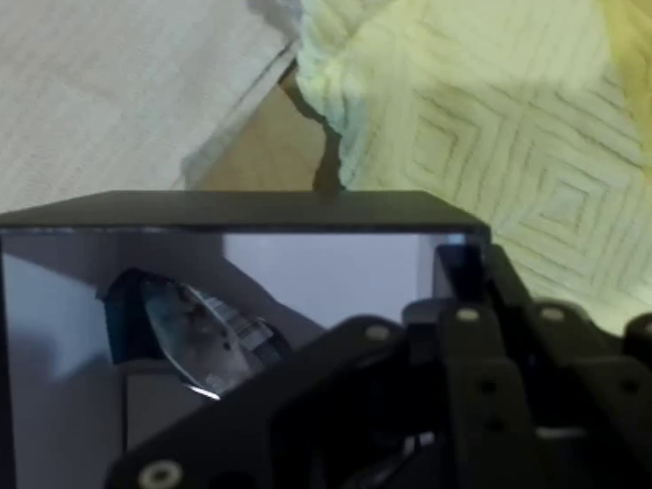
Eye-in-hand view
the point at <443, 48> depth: 0.305 meters
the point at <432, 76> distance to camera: 0.307 meters
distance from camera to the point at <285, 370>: 0.110 meters
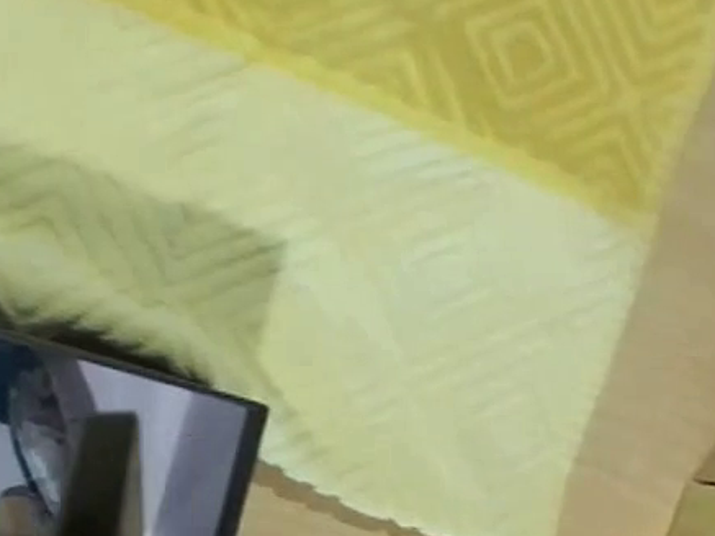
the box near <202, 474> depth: 0.464 meters
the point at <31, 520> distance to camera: 0.466 meters
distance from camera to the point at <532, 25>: 0.544 meters
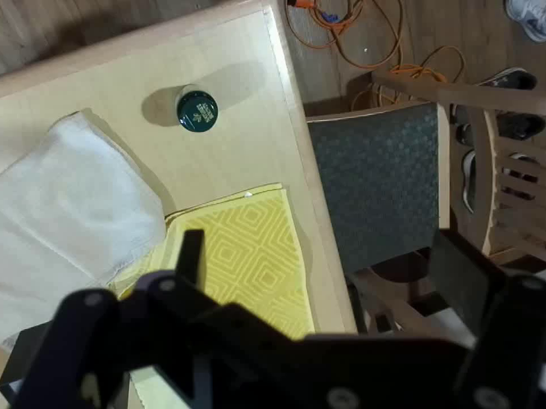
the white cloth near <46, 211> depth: 0.562 meters
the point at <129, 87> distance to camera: 0.539 meters
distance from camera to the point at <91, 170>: 0.556 meters
